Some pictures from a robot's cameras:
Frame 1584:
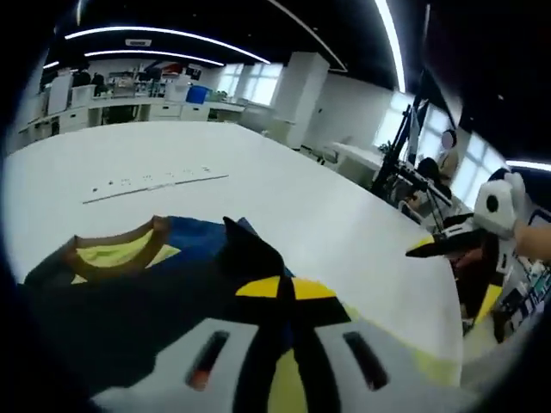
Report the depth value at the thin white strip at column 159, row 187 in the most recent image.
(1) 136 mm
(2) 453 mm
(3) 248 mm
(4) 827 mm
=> 3
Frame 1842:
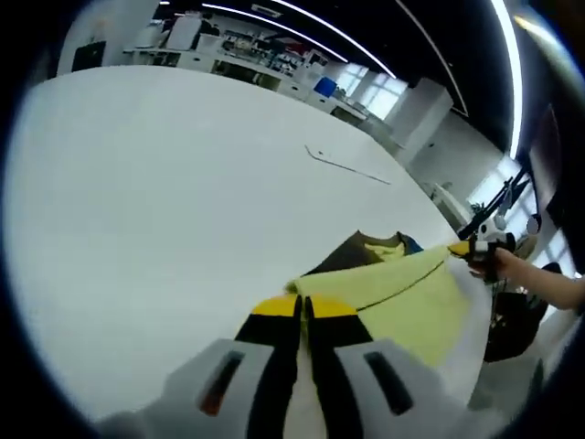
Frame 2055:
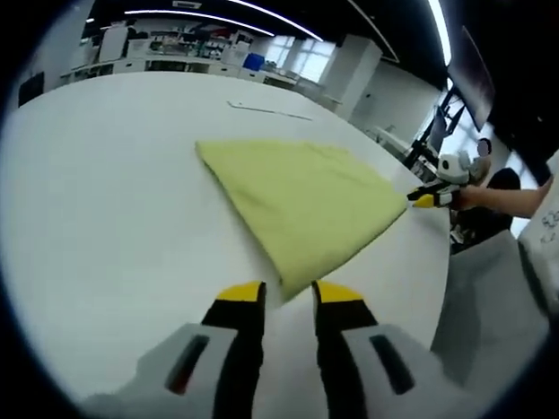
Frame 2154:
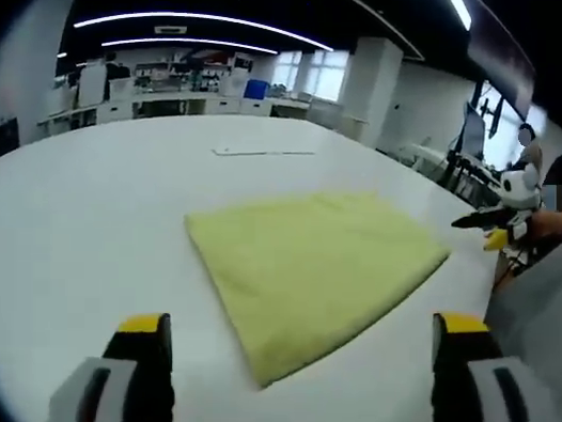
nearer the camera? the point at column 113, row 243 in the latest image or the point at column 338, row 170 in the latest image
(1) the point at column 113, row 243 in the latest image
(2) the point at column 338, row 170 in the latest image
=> 1
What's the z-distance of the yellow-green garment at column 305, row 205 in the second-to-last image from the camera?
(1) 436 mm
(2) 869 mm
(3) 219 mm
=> 3
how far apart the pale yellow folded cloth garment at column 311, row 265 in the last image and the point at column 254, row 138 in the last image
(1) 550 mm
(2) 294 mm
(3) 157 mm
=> 1
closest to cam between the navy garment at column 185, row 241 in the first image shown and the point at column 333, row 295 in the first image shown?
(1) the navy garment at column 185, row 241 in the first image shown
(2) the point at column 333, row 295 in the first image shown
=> 2
